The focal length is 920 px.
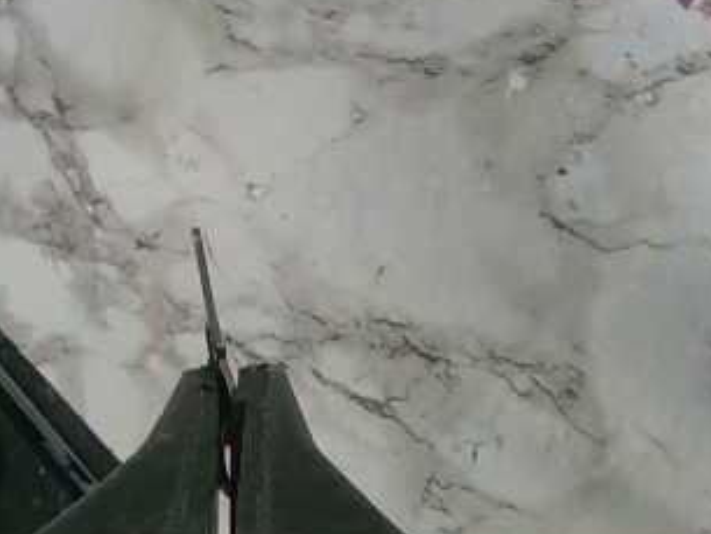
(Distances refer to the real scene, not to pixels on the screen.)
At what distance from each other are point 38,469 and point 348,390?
6.58 inches

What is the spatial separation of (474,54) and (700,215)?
76 mm

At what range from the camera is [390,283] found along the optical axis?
0.26 m

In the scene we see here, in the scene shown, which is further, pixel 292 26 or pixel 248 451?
pixel 292 26

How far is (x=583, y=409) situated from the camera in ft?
0.73

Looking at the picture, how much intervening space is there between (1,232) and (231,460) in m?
0.33

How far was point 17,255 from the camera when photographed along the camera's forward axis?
0.39m

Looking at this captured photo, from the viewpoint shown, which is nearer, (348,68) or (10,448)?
(348,68)

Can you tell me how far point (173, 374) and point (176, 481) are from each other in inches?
8.86

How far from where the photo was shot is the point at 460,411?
0.794 ft

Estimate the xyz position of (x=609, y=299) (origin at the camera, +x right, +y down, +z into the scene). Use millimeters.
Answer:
(59, 8, 220)

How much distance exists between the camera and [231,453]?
105 millimetres

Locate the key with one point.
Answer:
(206, 290)

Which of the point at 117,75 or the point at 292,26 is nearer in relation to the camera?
the point at 292,26

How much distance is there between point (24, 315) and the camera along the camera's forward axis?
1.249 ft

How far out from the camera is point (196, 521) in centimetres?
8.5

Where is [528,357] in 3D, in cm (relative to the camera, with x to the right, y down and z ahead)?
(4.2, 2.3, 23.1)

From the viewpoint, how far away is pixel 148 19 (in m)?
0.34
